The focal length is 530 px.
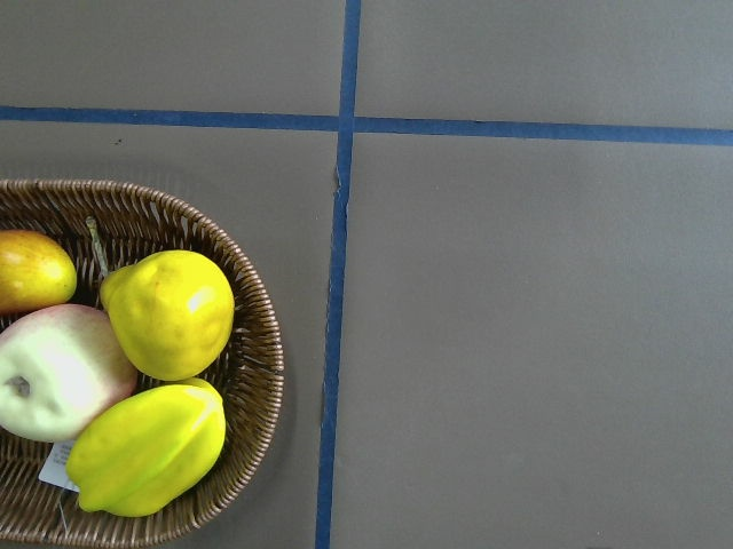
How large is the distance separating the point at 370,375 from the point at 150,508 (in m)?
0.157

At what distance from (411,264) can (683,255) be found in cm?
17.4

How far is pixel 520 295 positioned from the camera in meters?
0.350

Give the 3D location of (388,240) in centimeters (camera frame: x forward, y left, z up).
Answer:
(35.6, -1.4, 2.2)

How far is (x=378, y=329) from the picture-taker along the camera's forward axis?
35.8 cm

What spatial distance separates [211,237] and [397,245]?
12.0 cm

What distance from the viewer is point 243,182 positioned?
1.185 ft

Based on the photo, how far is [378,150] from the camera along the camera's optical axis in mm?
354

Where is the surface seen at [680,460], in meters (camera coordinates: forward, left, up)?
(0.345, -0.205, -0.123)

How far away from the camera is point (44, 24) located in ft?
1.213

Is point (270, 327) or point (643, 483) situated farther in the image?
point (643, 483)

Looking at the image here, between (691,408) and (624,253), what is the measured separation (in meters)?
0.110

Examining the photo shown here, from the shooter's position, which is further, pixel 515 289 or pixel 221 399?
pixel 515 289

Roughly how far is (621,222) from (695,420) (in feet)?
0.453

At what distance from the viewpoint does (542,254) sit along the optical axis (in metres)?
0.348

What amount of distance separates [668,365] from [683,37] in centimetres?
21.1

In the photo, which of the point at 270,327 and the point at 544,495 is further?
the point at 544,495

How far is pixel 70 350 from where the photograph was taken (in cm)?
30.2

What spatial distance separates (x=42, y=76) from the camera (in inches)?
14.60

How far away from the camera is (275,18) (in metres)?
0.356

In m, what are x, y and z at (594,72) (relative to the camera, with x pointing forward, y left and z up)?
(0.341, -0.146, 0.129)
